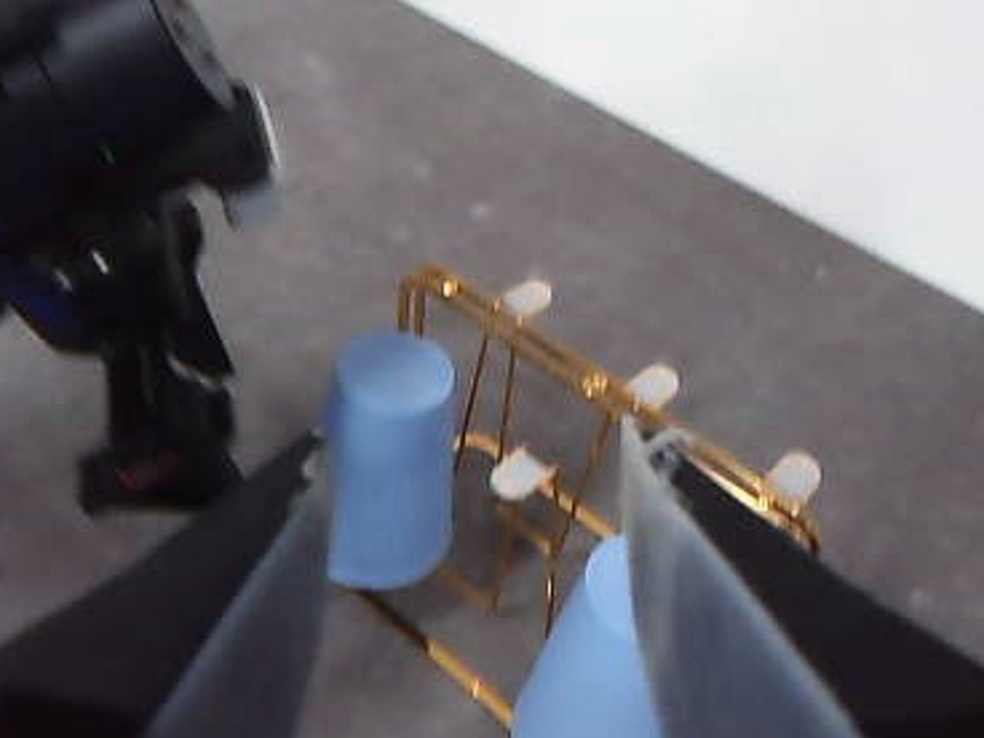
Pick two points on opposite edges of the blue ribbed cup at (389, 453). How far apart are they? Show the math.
True span ≈ 12.9 cm
Edges: (389, 332), (389, 586)
Span in the image = 586 − 332 = 254 px
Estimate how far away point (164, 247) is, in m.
0.431
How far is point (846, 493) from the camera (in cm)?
73.0
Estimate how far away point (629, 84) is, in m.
1.015
